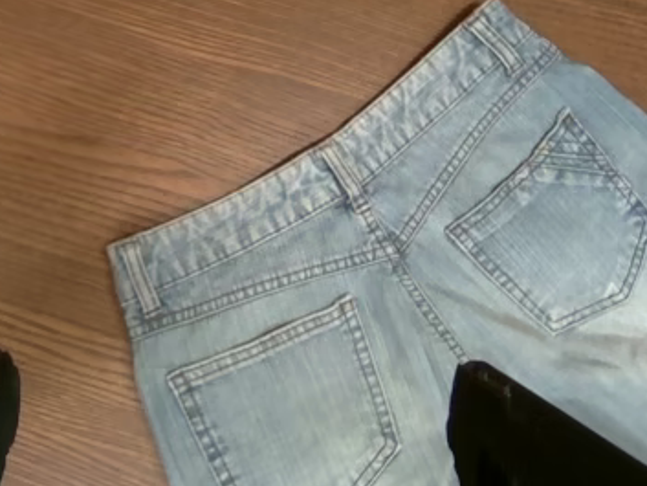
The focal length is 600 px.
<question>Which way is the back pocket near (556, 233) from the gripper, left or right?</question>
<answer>Right.</answer>
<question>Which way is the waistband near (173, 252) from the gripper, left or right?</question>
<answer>Left.</answer>
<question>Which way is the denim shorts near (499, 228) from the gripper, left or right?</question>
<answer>Right.</answer>
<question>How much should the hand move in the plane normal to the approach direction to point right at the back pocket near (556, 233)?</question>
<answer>To line the gripper up with the back pocket near (556, 233) in its own frame, it should move 23.3 centimetres right and 16.0 centimetres down.</answer>
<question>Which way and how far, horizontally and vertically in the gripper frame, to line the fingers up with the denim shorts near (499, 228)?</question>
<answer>The gripper should go 18.9 centimetres right and 15.4 centimetres down.</answer>
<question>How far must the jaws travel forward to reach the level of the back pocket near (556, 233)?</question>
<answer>Something like 30.0 centimetres.</answer>
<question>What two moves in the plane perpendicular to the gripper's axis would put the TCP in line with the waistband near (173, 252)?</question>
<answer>Aligning the claw with the waistband near (173, 252) in the gripper's frame takes 4.5 centimetres left and 15.6 centimetres down.</answer>
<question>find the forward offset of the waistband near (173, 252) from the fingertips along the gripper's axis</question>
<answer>I'd say 27.1 centimetres.</answer>
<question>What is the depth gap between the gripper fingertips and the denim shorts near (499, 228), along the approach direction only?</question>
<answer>29.9 centimetres more.</answer>
